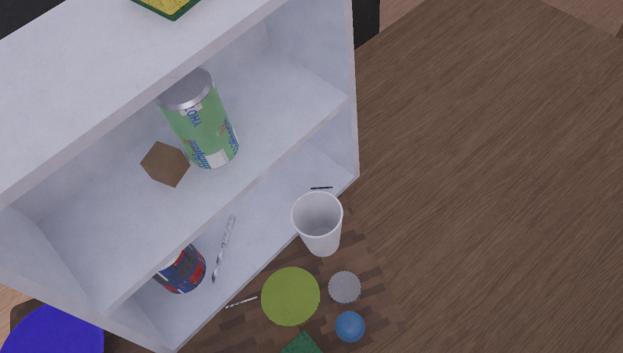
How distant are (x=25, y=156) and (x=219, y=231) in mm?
434

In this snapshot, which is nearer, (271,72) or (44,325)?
(271,72)

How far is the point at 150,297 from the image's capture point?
0.701m

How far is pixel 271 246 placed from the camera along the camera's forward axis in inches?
28.45

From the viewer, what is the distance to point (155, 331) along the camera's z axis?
0.650 m

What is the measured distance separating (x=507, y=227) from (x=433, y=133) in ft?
0.705

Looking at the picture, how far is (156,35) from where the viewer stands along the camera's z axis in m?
0.388

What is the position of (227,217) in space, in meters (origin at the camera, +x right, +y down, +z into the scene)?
(-0.146, 0.071, 0.761)

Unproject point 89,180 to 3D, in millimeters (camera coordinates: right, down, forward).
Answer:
(-286, 5, 572)

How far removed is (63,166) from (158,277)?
19.9 centimetres

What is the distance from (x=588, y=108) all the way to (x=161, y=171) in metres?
0.751

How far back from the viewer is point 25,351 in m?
0.673

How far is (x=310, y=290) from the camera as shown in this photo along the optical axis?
27.00 inches

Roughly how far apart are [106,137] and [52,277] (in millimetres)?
187

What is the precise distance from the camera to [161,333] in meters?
0.669

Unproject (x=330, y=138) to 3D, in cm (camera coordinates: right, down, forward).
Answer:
(3.2, -6.4, 73.9)

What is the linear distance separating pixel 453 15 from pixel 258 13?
720 mm

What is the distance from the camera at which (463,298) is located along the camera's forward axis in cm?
65.8

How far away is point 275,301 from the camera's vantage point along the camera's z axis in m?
0.683
